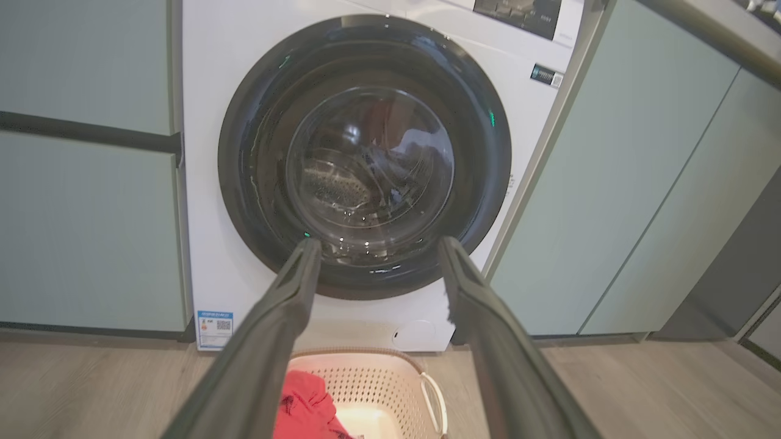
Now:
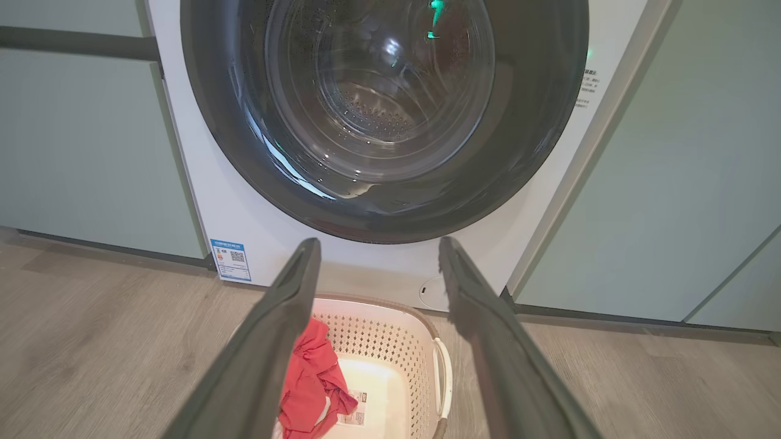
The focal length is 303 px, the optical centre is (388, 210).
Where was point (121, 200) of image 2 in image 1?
[103, 280]
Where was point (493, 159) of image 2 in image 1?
[455, 232]
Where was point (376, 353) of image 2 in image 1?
[364, 398]
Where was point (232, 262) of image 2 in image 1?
[217, 331]
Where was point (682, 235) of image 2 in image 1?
[570, 272]
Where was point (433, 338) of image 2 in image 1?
[419, 373]
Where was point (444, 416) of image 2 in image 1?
[444, 432]
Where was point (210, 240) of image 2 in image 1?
[196, 312]
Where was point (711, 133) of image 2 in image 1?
[580, 208]
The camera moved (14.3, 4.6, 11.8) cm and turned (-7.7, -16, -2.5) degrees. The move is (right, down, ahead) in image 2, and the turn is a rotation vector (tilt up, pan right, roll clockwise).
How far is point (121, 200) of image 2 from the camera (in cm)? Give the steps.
Same point in image 1: (103, 280)
Lens distortion: too large to triangulate
Depth by eye ≈ 55.2 cm
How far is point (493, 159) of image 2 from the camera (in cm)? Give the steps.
Same point in image 1: (455, 232)
Lens distortion: small
Without the rotation = (455, 232) rotated by (7.7, 16, 2.5) degrees = (552, 196)
Shift in x = 552 - 493 = 59 px
Pixels from centre = 552 - 388 = 164 px
Depth = (focal length × move right - pixels from centre × move ahead) / shift = (303 × 14.3 - 164 × 11.8) / 59 = (4332.9 - 1935.2) / 59 = 2397.7 / 59 = 40.6 cm
